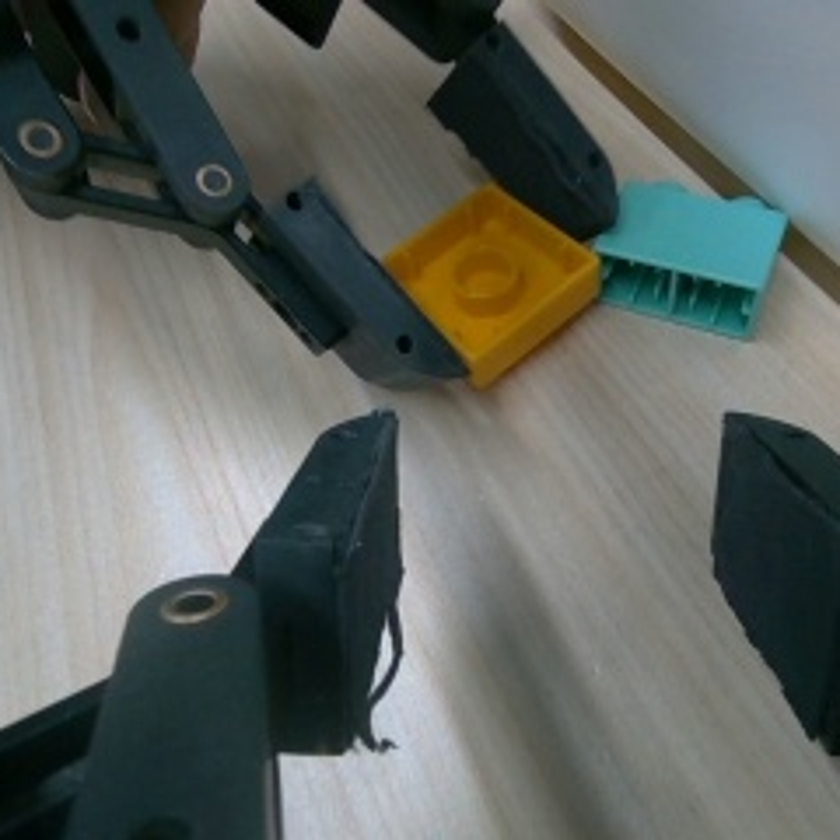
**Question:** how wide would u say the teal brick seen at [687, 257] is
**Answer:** ~1.2 inches.

